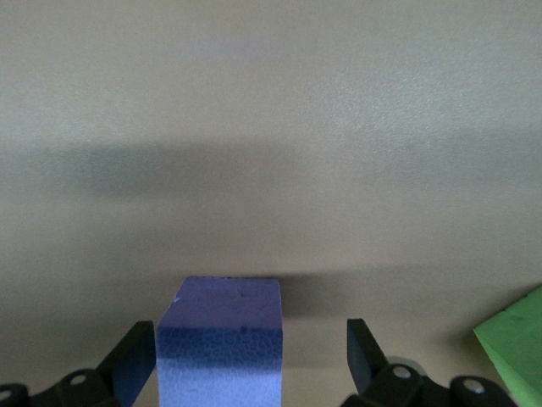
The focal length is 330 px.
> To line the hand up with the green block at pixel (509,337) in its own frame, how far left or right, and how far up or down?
Right 15.2 cm, down 2.2 cm.
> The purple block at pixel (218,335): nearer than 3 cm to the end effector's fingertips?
Yes.
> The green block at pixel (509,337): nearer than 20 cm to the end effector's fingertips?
Yes.
